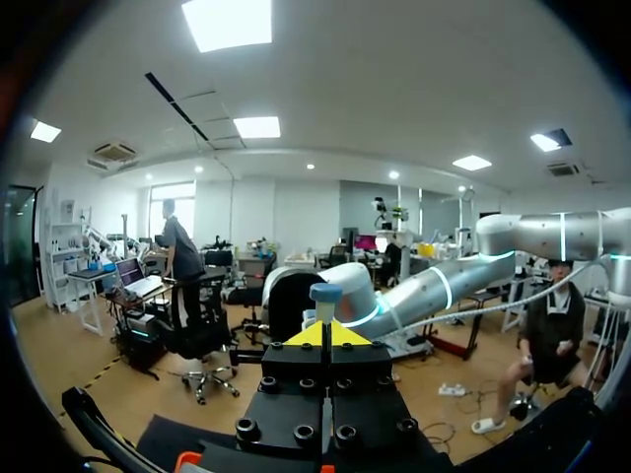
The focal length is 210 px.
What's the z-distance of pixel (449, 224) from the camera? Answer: 5689 millimeters.
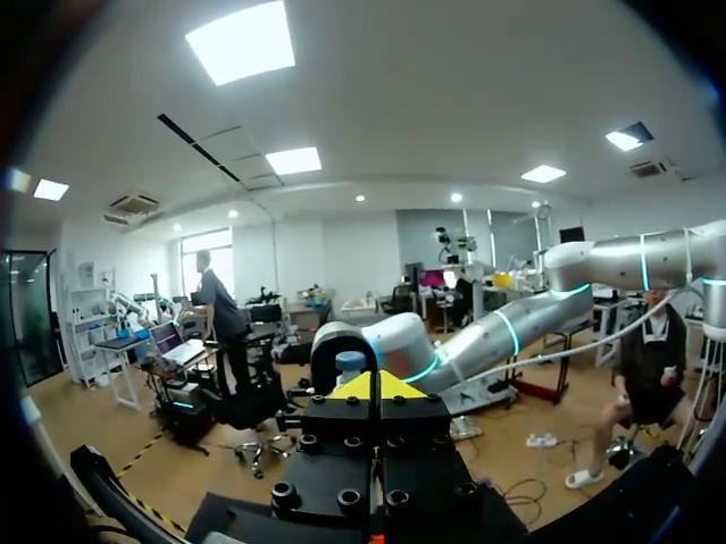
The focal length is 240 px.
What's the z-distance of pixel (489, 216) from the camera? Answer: 5380 millimeters.
